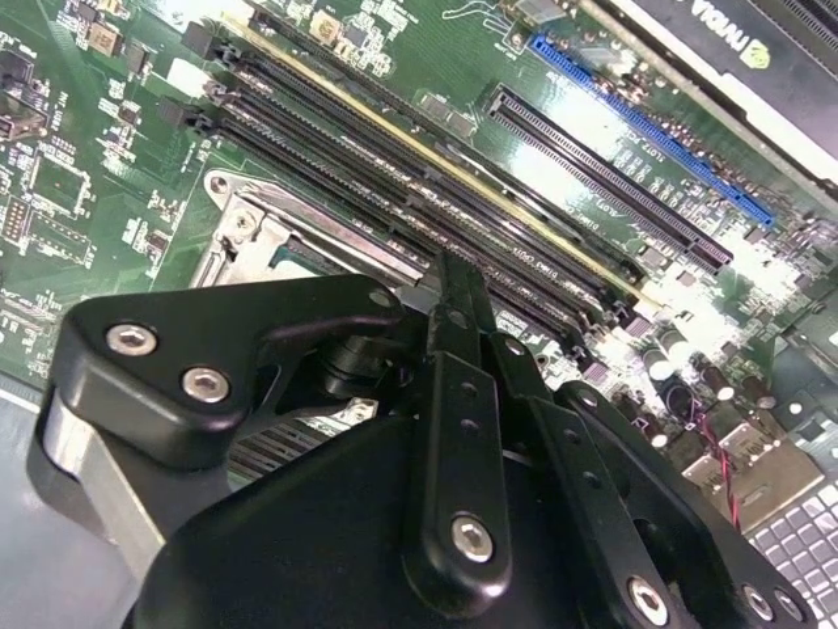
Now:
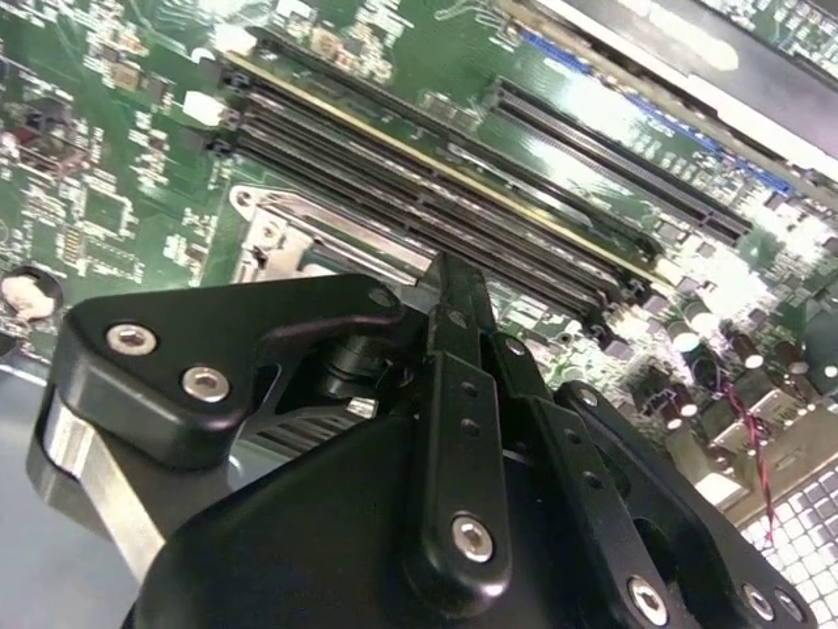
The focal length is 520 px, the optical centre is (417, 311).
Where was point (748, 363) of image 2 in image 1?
[720, 395]
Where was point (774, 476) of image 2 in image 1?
[741, 511]
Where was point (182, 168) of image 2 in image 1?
[154, 145]
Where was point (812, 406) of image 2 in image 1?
[777, 442]
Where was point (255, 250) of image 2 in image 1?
[225, 242]
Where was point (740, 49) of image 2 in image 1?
[772, 47]
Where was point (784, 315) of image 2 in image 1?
[755, 349]
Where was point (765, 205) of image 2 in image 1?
[744, 238]
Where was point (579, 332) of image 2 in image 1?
[556, 354]
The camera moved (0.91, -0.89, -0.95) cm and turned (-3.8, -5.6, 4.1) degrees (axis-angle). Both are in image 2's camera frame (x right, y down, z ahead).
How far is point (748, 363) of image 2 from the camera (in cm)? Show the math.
Match in image 1: (720, 395)
Lens distortion: small
Without the rotation = (720, 395) rotated by (3.8, 5.6, -4.1) degrees = (794, 339)
Shift in x = 794 - 748 = 46 px
Pixels from centre = 794 - 417 = 377 px
Depth = (focal length * move right - pixels from centre * move ahead) / shift = (520 * 0.91 - 377 * (-0.95)) / 46 = (473.2 - (-358.15)) / 46 = 831.35 / 46 = 18.1 cm
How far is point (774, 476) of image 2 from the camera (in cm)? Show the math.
Match in image 1: (741, 511)
Lens distortion: small
Without the rotation = (741, 511) rotated by (3.8, 5.6, -4.1) degrees = (821, 458)
Shift in x = 821 - 774 = 47 px
Pixels from centre = 821 - 417 = 404 px
Depth = (focal length * move right - pixels from centre * move ahead) / shift = (520 * 0.91 - 404 * (-0.95)) / 47 = (473.2 - (-383.8)) / 47 = 857 / 47 = 18.2 cm
